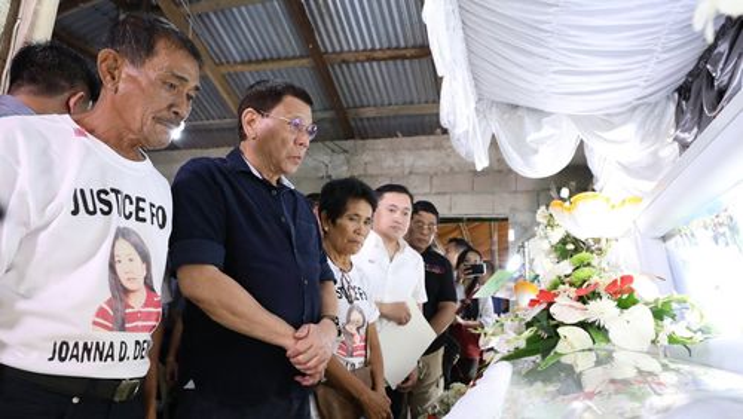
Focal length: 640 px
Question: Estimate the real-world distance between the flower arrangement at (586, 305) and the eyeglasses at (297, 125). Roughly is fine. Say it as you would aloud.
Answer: eighty-six centimetres

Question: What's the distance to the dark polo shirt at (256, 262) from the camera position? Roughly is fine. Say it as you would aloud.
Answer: one hundred fifty-seven centimetres

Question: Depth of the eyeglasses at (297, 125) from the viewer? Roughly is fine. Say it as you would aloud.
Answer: one hundred seventy-two centimetres

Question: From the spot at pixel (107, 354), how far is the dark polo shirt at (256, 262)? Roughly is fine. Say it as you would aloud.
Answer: forty-five centimetres

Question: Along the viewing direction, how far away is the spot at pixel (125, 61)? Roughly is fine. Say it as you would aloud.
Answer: one hundred thirty-five centimetres

